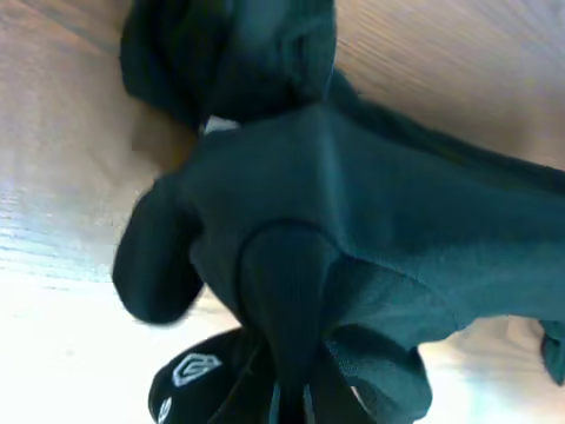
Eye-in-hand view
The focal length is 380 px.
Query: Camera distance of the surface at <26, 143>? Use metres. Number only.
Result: 0.248
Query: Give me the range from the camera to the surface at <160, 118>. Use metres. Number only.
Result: 0.288
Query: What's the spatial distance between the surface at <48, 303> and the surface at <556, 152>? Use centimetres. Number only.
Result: 67.0
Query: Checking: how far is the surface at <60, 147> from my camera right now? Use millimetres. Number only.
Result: 258
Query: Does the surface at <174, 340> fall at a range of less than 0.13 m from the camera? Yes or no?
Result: no
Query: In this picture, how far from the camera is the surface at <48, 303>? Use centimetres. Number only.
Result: 26.0
